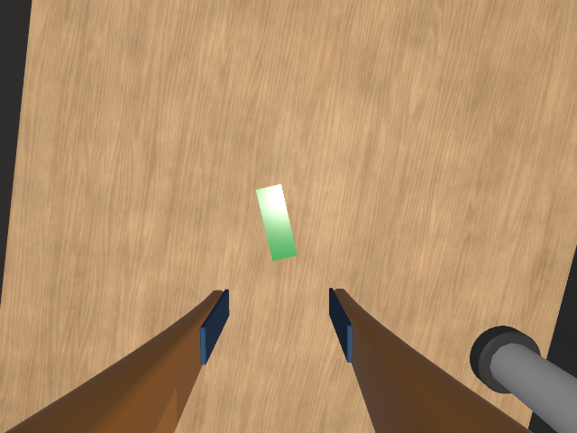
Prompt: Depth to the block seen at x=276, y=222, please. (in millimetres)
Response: 316 mm

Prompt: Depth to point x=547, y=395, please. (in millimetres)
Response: 296 mm

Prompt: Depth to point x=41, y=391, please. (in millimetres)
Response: 365 mm

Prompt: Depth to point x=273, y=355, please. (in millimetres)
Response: 377 mm

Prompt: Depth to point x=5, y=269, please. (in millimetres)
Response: 349 mm

